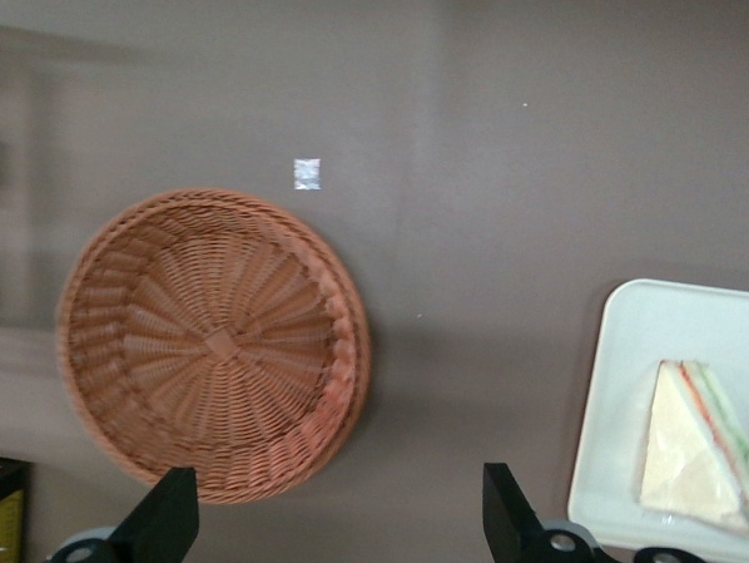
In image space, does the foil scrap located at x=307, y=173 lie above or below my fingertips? The foil scrap located at x=307, y=173 appears above the fingertips in the image.
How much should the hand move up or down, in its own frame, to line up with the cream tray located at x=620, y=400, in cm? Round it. The gripper's vertical error to the cream tray located at x=620, y=400, expressed in its own frame, is 10 centimetres down.
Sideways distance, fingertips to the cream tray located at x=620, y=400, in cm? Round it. 25 centimetres to the right, roughly.
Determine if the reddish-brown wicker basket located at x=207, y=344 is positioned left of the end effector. Yes
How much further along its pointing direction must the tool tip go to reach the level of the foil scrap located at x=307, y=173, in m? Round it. 0.33 metres along the approach axis.
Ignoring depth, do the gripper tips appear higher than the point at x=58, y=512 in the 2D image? Yes.
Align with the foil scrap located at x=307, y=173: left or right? I'm going with left.
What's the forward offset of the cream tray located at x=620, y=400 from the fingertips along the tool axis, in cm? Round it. About 29 centimetres, forward only.
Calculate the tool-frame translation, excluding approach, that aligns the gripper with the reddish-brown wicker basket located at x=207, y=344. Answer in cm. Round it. The gripper should go 15 centimetres to the left and 5 centimetres down.
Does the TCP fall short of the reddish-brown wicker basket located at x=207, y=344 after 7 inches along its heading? Yes
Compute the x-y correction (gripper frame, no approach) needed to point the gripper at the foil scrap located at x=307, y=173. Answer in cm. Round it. To line the gripper up with the foil scrap located at x=307, y=173 in its own frame, it should move 5 centimetres to the left and 12 centimetres up.
